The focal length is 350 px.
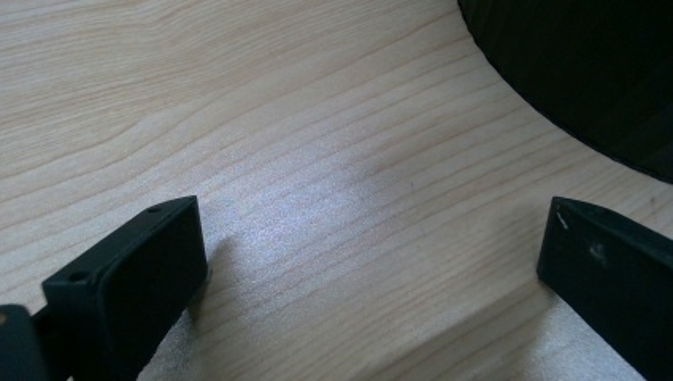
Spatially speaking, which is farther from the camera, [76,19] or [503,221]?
[76,19]

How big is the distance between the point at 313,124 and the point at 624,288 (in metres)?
0.092

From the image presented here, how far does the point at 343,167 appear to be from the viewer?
0.111 meters

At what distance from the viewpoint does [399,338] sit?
0.089 m

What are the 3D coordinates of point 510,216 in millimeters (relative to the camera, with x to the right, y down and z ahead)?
(52, 8, 104)

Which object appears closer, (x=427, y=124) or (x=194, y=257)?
(x=194, y=257)

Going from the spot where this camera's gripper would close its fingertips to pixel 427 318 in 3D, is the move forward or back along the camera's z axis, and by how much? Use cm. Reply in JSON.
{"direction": "back", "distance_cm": 2.3}

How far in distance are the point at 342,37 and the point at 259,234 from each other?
86 mm

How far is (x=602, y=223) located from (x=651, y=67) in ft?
0.163

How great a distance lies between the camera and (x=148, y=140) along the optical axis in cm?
11.5

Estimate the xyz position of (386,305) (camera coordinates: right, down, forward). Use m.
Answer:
(0.013, 0.031, 0.092)

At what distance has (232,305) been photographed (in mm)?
92

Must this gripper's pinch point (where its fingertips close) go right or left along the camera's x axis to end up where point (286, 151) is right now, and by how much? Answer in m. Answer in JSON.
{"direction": "left", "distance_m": 0.026}

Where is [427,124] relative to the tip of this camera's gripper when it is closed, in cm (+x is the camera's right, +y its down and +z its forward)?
(2.1, -3.0, 0.5)

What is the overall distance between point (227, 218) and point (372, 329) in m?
0.052

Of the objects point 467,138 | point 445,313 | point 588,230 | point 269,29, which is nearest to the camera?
point 588,230

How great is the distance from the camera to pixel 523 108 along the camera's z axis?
121 millimetres

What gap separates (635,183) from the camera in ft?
0.355

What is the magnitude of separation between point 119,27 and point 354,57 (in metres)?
0.097

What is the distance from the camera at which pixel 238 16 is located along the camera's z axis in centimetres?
14.2

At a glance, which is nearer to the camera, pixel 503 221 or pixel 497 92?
pixel 503 221

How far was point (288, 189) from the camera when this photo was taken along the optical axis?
107mm

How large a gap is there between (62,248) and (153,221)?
0.052 metres

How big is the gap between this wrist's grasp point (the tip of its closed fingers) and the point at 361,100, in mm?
41

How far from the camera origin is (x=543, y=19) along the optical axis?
103 millimetres

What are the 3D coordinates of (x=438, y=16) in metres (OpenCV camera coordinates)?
(0.042, -0.073, 0.142)

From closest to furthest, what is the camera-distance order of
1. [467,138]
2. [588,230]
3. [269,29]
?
[588,230] < [467,138] < [269,29]
